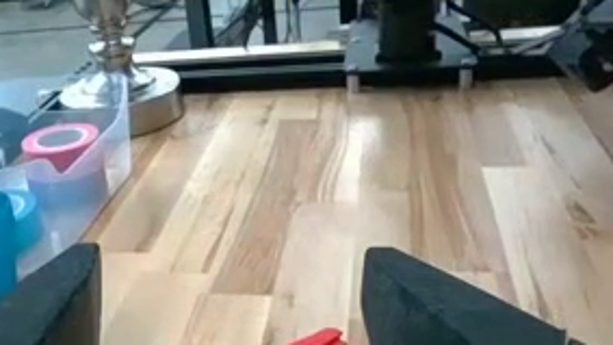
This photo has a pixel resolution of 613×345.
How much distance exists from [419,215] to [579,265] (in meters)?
0.106

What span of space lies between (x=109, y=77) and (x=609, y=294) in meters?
0.489

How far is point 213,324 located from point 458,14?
50.8 cm

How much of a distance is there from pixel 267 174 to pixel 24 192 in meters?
0.208

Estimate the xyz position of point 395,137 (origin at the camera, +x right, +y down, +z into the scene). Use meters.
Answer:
(0.074, -0.030, 0.642)

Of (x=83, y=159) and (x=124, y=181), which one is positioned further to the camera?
(x=124, y=181)

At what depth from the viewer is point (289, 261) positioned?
463 millimetres

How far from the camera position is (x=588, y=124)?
64.3cm

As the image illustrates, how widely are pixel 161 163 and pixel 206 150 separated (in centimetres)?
4.5

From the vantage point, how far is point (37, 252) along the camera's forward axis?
1.529 ft

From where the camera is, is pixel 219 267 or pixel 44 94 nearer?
pixel 219 267

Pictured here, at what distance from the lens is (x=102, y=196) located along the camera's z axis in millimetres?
548

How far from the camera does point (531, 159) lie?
0.586 meters

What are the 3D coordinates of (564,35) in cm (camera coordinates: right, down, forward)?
(18.2, -9.9, 55.2)

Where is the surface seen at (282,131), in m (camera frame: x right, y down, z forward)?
(-0.026, -0.039, 0.678)

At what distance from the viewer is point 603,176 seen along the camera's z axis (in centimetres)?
55.1

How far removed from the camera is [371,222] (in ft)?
1.663

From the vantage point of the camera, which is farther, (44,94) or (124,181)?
(44,94)

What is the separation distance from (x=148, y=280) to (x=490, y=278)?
209mm

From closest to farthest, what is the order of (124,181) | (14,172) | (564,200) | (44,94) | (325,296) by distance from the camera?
(325,296) → (14,172) → (564,200) → (124,181) → (44,94)

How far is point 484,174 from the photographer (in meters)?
0.566

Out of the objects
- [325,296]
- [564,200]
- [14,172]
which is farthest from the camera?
[564,200]

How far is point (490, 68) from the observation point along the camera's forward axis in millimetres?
757
